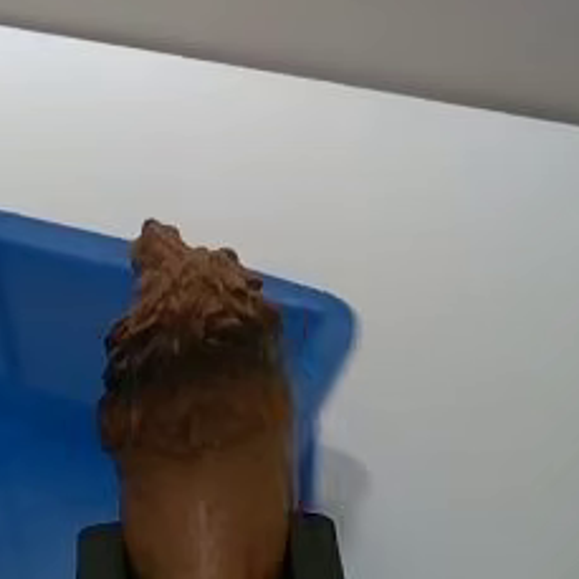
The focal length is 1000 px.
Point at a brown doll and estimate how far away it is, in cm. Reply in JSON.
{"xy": [195, 413], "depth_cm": 16.1}
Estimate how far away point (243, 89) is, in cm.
52.5
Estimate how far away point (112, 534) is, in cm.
16.3
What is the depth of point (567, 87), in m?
0.493
